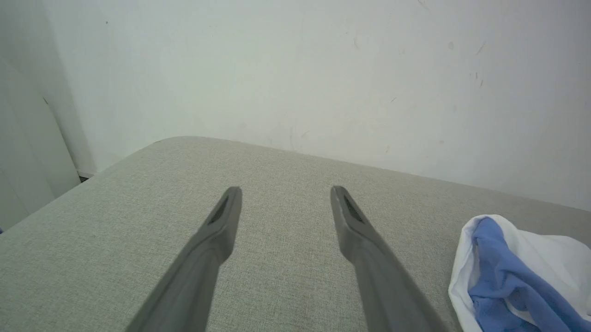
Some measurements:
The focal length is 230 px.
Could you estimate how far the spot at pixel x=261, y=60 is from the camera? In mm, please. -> I'd estimate 552 millimetres.
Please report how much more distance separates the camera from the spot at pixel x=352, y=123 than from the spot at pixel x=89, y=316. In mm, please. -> It's 411 millimetres farther away.
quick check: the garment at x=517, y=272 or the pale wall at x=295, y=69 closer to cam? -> The garment is the nearer one.
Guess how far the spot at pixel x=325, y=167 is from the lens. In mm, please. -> About 431 millimetres.
